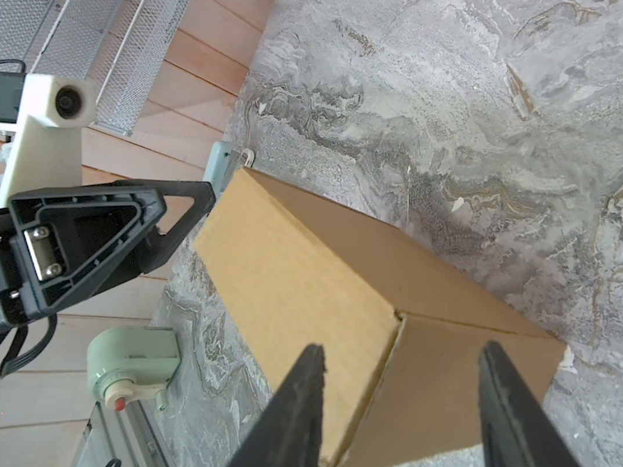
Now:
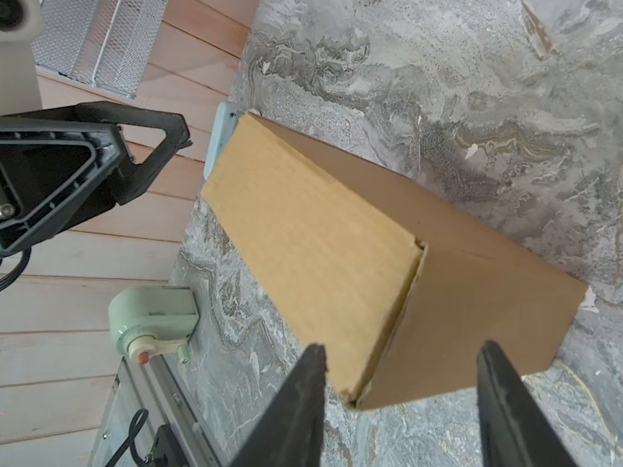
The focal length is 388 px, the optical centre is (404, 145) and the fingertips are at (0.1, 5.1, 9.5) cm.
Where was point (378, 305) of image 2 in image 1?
[358, 374]
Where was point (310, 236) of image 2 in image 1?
[296, 298]
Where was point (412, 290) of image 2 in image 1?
[390, 361]
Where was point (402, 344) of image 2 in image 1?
[380, 412]
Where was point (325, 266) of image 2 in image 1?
[310, 330]
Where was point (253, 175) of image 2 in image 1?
[245, 232]
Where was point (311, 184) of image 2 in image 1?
[300, 246]
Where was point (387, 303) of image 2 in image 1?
[366, 372]
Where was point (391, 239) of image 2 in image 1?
[372, 309]
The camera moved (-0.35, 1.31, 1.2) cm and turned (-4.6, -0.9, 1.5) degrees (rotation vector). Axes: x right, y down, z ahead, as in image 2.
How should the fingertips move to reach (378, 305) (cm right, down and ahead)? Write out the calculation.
Same point in image 1: (358, 374)
Lens distortion: small, but non-square pixels can throw off triangulation
Estimated depth: about 12.0 cm
Right of the camera: about -0.8 cm
Down from the camera: about 4.6 cm
Offset = (right, down, depth) - fingertips = (-0.8, 4.6, 12.0) - (0.1, 5.1, 9.5) = (-0.9, -0.5, 2.5) cm
Between the fingers? no
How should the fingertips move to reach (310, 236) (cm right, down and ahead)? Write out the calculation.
Same point in image 1: (296, 298)
Lens distortion: small, but non-square pixels can throw off triangulation
Estimated depth: about 14.9 cm
Right of the camera: about -3.6 cm
Down from the camera: about 3.3 cm
Offset = (right, down, depth) - fingertips = (-3.6, 3.3, 14.9) - (0.1, 5.1, 9.5) = (-3.7, -1.8, 5.4) cm
Between the fingers? no
